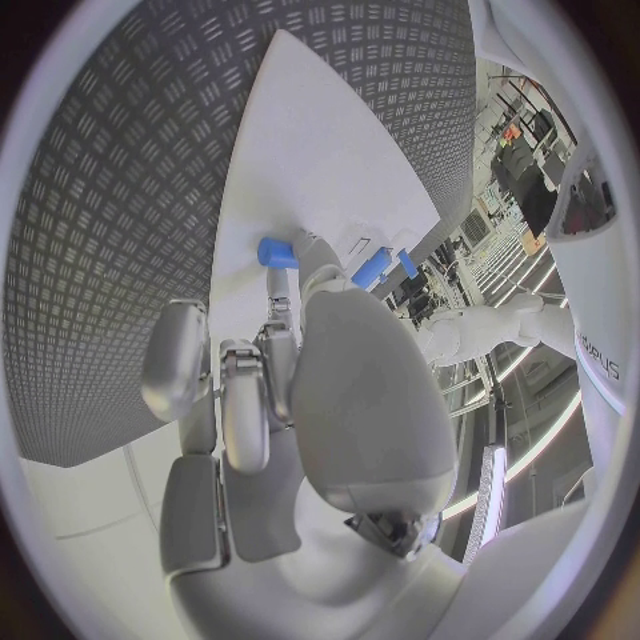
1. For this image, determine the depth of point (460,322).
About 359 mm.
